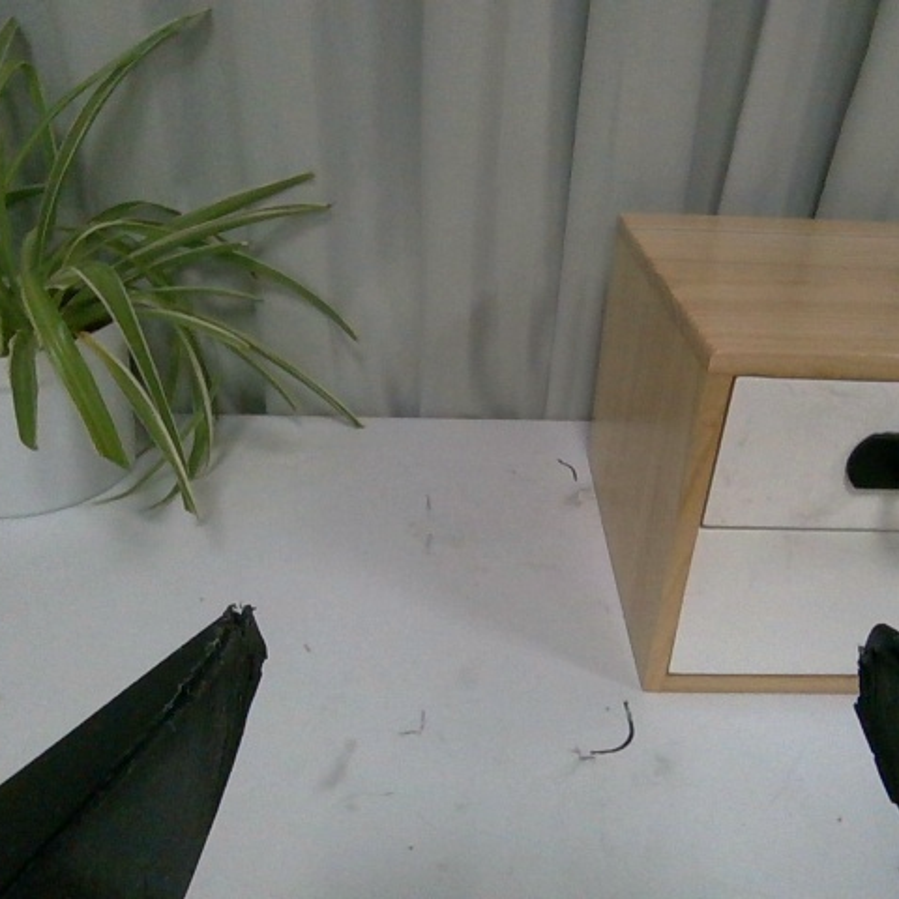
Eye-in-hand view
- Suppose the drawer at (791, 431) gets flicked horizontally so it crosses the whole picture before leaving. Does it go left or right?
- Left
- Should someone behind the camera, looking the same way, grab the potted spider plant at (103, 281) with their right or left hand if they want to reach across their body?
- Right
